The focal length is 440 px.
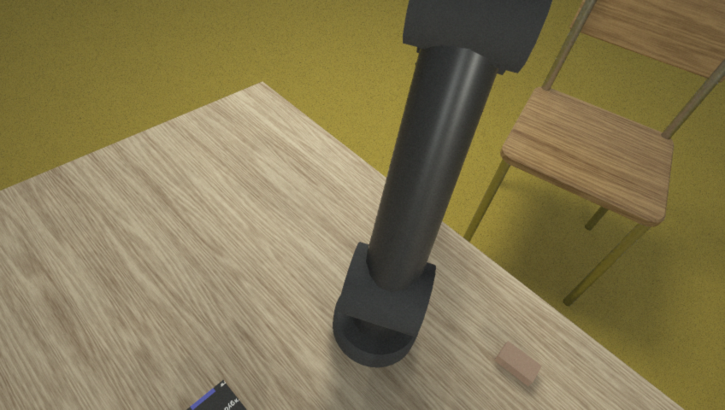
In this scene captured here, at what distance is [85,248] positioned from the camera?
600 mm

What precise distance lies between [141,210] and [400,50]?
77.42 inches

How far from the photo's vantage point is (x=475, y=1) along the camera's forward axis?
290 millimetres

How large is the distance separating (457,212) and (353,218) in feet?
3.375

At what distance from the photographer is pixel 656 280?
1555 millimetres

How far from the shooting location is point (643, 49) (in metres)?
1.217

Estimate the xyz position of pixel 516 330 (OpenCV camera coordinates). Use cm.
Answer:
(21.1, 17.1, 60.0)

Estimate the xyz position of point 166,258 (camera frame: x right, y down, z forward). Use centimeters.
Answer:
(-27.1, 7.4, 60.5)

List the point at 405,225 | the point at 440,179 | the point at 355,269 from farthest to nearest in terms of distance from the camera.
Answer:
the point at 355,269
the point at 405,225
the point at 440,179

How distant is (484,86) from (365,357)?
339 mm

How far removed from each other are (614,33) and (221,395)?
4.377 feet

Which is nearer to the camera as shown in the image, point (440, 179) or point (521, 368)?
point (440, 179)

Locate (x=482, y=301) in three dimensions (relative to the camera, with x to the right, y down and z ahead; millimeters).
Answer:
(170, 138, 622)

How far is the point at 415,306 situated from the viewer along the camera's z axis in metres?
0.455

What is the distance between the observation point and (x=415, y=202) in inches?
15.50

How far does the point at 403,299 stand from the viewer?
0.456 metres

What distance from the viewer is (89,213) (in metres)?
0.637

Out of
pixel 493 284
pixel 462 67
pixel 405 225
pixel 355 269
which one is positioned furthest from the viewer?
pixel 493 284

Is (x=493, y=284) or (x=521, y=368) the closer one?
(x=521, y=368)

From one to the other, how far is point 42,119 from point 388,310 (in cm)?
182.8

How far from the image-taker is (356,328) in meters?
0.536

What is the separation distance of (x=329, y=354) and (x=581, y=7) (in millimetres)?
1202
